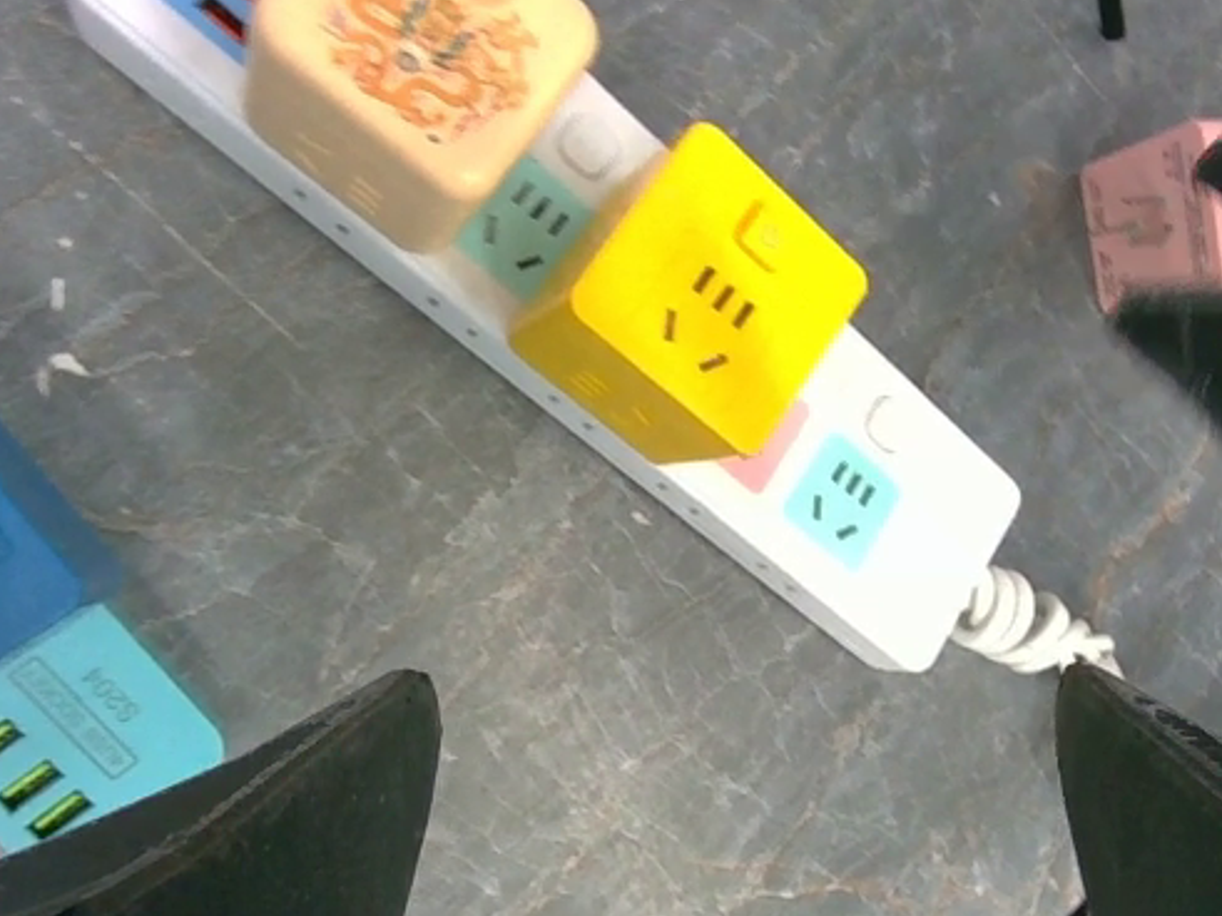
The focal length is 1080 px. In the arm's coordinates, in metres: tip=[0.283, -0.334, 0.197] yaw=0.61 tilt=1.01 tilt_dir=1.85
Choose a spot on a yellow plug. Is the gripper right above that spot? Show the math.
Yellow plug: pixel (683, 319)
Where the gripper would land: (454, 650)
Gap right in the picture: about 0.032 m
Gap up in the picture: about 0.079 m
Picture right, in the arm's axes = (cos(yaw), sin(yaw)) = (cos(0.61), sin(0.61)) = (0.820, 0.573)
Picture up, in the arm's axes = (-sin(yaw), cos(yaw)) = (-0.573, 0.820)
Move = gap right * picture right + gap up * picture up = 0.032 * (0.820, 0.573) + 0.079 * (-0.573, 0.820) = (-0.019, 0.083) m
Target = tip + move = (0.283, -0.334) + (-0.019, 0.083) = (0.264, -0.251) m
Distance to move = sqrt((-0.019)^2 + 0.083^2) = 0.085 m
Lined up (within 0.02 m)? 0.085 >= 0.02, so no
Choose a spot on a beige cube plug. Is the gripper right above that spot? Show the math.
Beige cube plug: pixel (1175, 240)
Where the gripper would land: (454, 650)
Gap right in the picture: about 0.250 m
Gap up in the picture: about 0.146 m
Picture right, in the arm's axes = (cos(yaw), sin(yaw)) = (cos(0.61), sin(0.61)) = (0.820, 0.573)
Picture up, in the arm's axes = (-sin(yaw), cos(yaw)) = (-0.573, 0.820)
Move = gap right * picture right + gap up * picture up = 0.250 * (0.820, 0.573) + 0.146 * (-0.573, 0.820) = (0.121, 0.263) m
Target = tip + move = (0.283, -0.334) + (0.121, 0.263) = (0.404, -0.071) m
Distance to move = sqrt(0.121^2 + 0.263^2) = 0.289 m
Lined up (within 0.02 m)? 0.289 >= 0.02, so no
